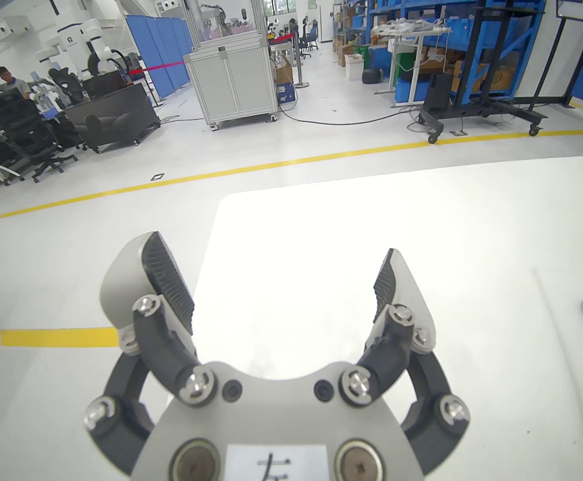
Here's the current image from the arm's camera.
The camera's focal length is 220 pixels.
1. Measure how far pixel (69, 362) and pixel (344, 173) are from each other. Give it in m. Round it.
Approx. 2.12 meters
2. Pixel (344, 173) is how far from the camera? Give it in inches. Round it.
Approx. 70 inches
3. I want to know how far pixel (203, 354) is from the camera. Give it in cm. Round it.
Approx. 26 centimeters
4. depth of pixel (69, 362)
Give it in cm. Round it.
Approx. 102 centimeters
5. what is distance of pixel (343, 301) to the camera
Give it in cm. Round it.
Approx. 28 centimeters
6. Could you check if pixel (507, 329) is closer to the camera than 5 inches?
Nope
